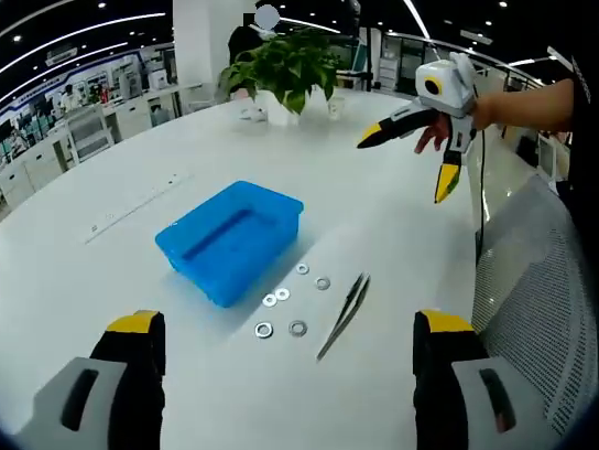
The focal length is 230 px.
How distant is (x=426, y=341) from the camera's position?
3.04 inches

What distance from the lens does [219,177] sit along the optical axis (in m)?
0.467

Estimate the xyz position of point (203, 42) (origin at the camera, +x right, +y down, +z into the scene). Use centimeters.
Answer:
(-121.7, -233.3, 211.8)

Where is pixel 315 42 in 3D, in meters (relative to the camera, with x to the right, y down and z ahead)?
(0.058, -0.559, 0.556)

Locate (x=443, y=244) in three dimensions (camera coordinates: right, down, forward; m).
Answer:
(0.229, 0.034, 0.320)

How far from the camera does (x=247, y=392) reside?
0.172 meters

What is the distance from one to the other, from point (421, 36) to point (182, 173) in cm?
637.2

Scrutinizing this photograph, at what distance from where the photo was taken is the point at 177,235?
10.89 inches

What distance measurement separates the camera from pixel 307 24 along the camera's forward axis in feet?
12.862

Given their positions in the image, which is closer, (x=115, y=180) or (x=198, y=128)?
(x=115, y=180)

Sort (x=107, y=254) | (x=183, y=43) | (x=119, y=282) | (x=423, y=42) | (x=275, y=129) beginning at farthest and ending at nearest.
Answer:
1. (x=423, y=42)
2. (x=183, y=43)
3. (x=275, y=129)
4. (x=107, y=254)
5. (x=119, y=282)

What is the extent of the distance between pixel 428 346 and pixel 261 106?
2.770ft

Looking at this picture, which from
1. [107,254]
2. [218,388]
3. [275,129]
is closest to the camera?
[218,388]

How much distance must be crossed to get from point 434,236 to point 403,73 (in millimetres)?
6211

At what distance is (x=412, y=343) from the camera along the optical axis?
0.207m

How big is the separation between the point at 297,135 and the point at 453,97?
50.9cm

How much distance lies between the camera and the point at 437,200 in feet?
0.844

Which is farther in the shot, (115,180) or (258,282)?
(115,180)

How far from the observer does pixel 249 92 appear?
65.0 cm

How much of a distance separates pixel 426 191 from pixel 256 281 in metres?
0.387

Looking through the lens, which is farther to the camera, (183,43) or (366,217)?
(183,43)

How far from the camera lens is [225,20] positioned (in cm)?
202.7

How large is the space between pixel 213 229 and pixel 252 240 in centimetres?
6.4
